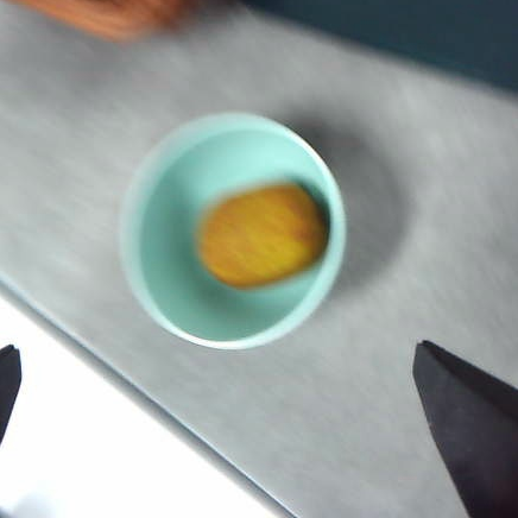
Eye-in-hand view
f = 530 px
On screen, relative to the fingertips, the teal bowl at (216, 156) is higher.
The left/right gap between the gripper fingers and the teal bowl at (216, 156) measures 0.001 m left.
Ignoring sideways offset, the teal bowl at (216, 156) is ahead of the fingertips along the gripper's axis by 0.190 m.
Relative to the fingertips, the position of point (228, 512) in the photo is lower.
